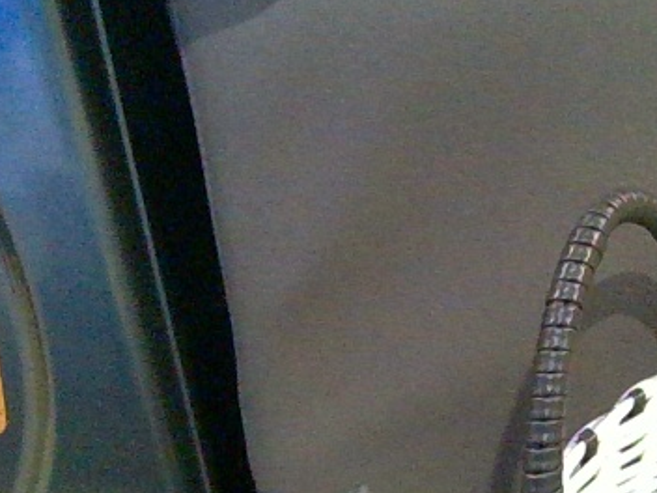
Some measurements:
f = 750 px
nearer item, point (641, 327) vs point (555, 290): Point (555, 290)
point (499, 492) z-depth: 14.3 inches
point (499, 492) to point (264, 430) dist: 4.9 inches
